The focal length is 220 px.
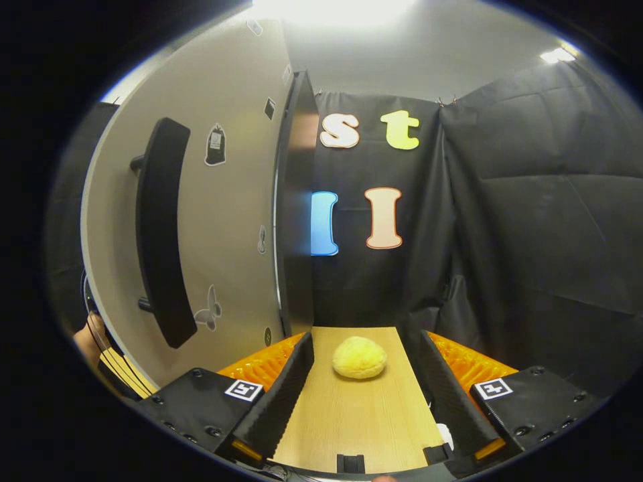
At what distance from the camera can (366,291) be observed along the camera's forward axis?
908 millimetres

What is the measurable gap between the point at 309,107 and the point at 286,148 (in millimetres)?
233

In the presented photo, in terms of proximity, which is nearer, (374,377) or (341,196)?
(374,377)

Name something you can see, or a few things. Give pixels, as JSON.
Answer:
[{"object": "pale cabinet door", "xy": [230, 221]}, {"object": "wooden bench", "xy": [354, 415]}]

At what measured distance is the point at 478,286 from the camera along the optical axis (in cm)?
62.6

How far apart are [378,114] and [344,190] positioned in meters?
0.497

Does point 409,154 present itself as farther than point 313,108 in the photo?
Yes

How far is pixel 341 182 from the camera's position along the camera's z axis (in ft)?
2.905

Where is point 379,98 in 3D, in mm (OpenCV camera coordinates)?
(253, -863, 865)

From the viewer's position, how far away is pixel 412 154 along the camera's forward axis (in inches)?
33.39

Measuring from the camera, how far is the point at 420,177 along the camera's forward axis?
2.797 ft

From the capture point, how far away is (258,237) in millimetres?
329

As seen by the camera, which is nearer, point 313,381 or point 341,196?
point 313,381

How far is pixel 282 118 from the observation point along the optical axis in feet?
1.174

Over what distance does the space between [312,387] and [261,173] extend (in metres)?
0.572

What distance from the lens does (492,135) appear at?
1.627ft

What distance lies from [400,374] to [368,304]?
0.460 metres

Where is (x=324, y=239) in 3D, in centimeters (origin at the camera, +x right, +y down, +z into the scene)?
(1.2, -0.8, 86.4)
